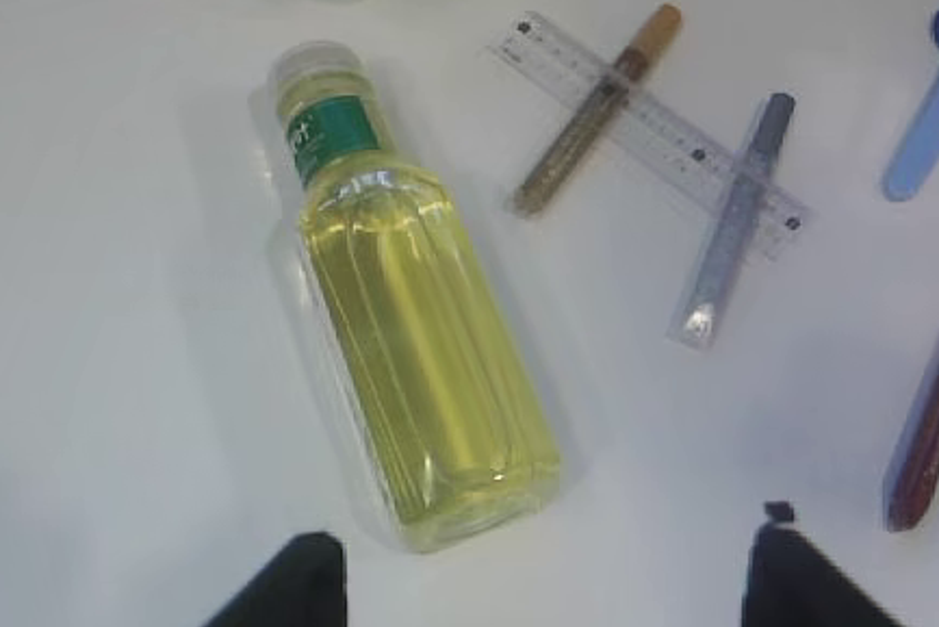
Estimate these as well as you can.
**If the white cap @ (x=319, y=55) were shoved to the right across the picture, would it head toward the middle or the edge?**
the middle

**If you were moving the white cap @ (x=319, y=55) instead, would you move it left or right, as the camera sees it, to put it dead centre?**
right

